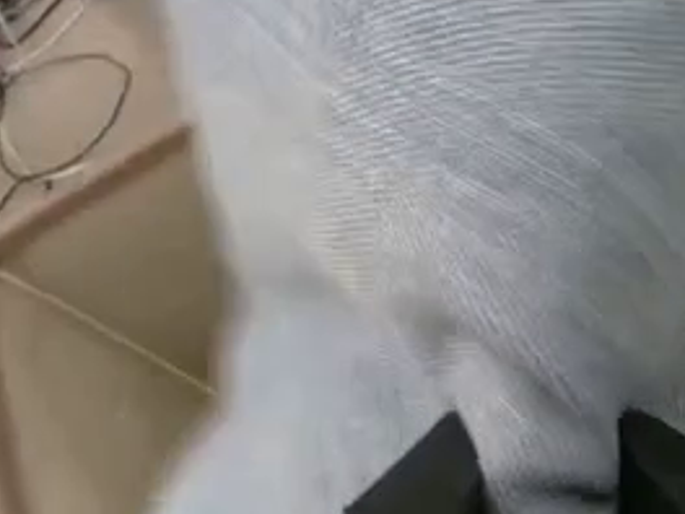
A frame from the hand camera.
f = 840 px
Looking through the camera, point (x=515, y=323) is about 8.8 centimeters away.
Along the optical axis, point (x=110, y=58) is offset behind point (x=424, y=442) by 241.6 centimeters.
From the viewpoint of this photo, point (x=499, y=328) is 8.9 centimeters away.
